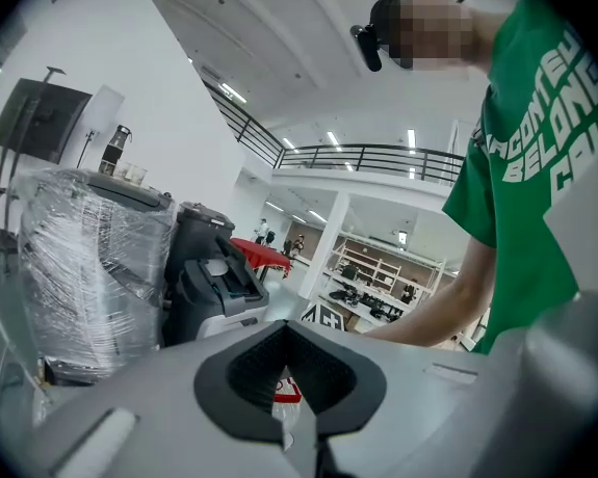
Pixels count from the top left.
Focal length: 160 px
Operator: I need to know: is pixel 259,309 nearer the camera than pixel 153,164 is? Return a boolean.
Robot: true
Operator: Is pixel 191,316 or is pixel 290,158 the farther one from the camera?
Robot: pixel 290,158
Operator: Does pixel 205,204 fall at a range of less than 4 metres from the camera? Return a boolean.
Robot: true
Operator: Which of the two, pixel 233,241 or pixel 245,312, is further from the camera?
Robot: pixel 233,241
